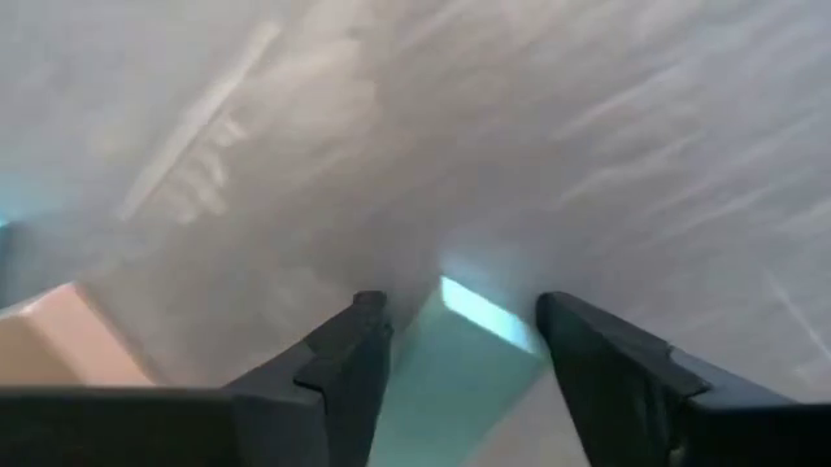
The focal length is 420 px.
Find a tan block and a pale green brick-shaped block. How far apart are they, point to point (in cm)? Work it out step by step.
Tan block: pixel (61, 345), depth ≈ 9.4 cm
Pale green brick-shaped block: pixel (471, 357), depth ≈ 9.5 cm
Offset across the image ≈ 9.3 cm
Depth offset = 9.5 - 9.4 = 0.1 cm
Distance = sqrt(offset across the image^2 + depth offset^2) = sqrt(9.3^2 + 0.1^2) = 9.3 cm
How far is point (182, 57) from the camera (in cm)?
8.2
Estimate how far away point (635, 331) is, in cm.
7.8
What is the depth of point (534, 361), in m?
0.095
